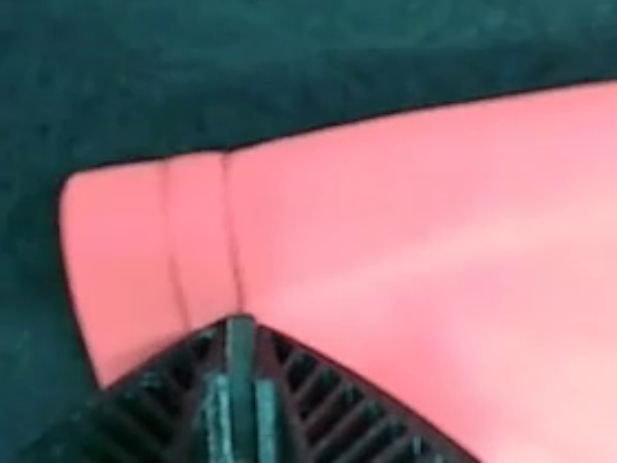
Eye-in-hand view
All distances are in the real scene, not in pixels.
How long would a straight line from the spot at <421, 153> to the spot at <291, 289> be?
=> around 0.024 metres
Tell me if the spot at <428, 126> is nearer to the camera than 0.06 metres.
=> no
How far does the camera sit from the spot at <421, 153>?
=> around 0.127 metres
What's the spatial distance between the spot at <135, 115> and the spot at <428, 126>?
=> around 0.038 metres
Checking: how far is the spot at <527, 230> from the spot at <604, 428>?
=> around 0.035 metres
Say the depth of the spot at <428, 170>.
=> around 0.128 metres
